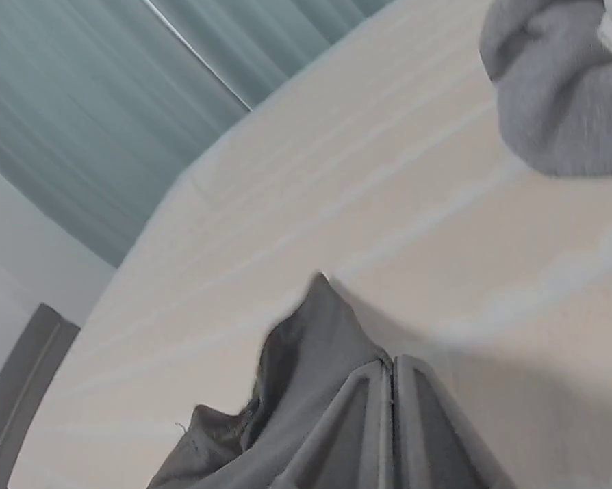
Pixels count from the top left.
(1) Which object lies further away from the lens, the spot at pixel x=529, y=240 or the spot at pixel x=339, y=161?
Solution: spot at pixel x=339, y=161
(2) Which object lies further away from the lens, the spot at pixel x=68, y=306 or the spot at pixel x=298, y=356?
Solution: spot at pixel x=68, y=306
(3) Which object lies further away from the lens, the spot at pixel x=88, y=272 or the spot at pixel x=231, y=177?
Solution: spot at pixel x=88, y=272
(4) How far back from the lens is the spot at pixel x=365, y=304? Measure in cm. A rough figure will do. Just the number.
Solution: 20
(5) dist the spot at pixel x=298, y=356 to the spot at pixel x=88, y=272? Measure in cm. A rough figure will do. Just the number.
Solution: 263
